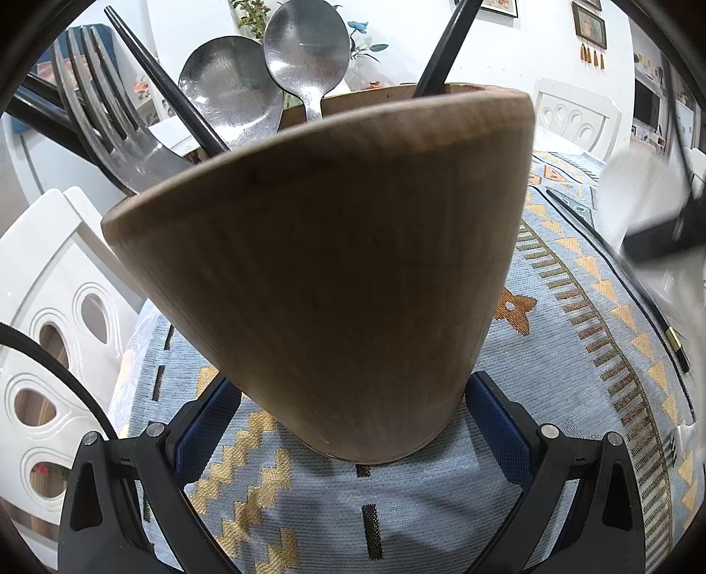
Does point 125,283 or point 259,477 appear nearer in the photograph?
point 259,477

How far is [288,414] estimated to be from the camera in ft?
0.257

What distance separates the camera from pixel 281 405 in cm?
7.3

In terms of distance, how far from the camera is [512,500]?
8.0 cm

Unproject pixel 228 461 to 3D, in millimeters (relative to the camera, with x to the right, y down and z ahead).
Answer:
(-64, 88, 113)

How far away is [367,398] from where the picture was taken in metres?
0.064

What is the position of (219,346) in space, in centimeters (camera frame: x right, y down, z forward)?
(-3.0, 1.2, 5.6)

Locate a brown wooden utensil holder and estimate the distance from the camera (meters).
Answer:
(335,264), 0.040 meters

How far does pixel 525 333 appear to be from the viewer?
0.139 meters

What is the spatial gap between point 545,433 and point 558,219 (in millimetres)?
236

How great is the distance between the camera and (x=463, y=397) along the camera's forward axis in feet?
0.400

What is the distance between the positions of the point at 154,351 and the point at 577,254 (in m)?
0.356

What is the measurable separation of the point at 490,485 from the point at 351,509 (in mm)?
63

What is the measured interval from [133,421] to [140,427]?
1.1cm

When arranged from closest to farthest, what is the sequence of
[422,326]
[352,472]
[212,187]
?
1. [212,187]
2. [422,326]
3. [352,472]

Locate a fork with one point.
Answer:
(110, 132)

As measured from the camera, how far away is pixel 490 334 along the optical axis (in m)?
0.144

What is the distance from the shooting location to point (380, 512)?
0.296ft

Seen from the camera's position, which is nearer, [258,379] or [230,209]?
[230,209]
